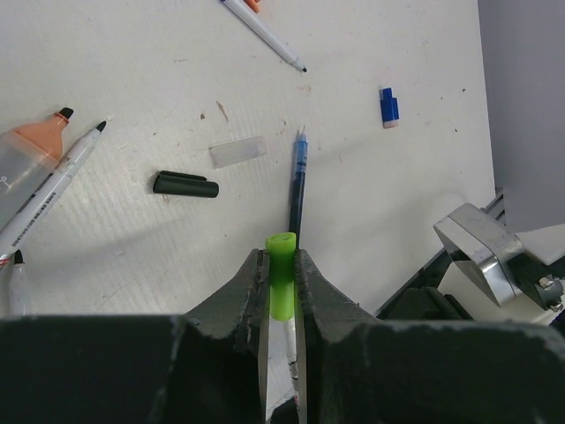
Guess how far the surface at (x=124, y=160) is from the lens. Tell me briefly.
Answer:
Close to 0.199 m.
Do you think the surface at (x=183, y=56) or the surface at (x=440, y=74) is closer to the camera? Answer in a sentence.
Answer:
The closer one is the surface at (x=183, y=56).
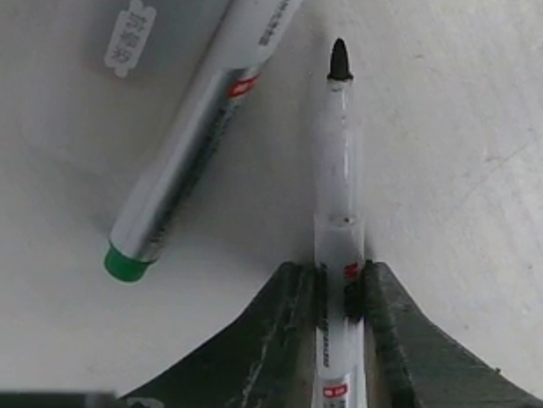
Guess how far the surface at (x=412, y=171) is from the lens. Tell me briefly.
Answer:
Close to 0.137 m.
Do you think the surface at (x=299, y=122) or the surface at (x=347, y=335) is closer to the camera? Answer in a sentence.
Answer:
The closer one is the surface at (x=299, y=122).
